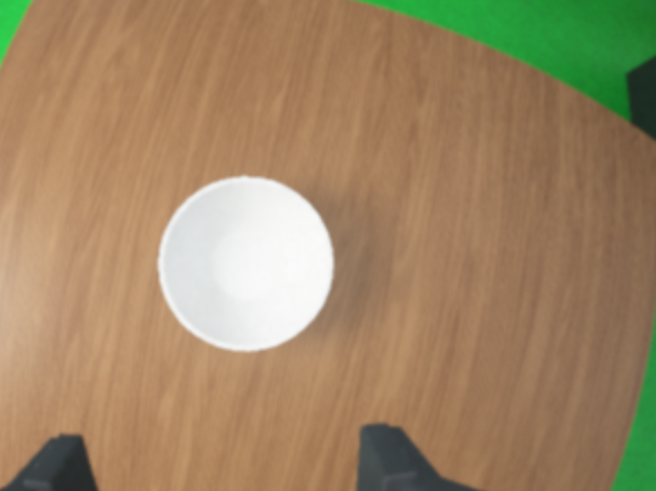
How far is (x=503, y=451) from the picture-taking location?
0.439m

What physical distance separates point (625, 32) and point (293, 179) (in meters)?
1.940

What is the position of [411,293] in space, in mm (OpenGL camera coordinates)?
(90, -50, -440)

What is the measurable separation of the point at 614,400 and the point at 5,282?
2.642ft

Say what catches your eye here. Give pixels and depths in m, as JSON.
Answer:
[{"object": "bowl", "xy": [246, 264], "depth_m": 0.411}]

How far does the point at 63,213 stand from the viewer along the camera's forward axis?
38.9 centimetres

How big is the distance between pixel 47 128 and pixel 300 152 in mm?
296

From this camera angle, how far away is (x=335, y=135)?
0.448 m

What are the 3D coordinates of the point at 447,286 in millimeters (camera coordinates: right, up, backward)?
(132, -43, -448)

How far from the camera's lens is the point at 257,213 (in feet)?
1.345

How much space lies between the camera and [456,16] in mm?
1224

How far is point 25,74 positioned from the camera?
0.399m

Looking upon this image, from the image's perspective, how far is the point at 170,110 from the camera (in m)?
0.422

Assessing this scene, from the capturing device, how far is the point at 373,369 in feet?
1.390

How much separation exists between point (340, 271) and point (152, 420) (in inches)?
9.91
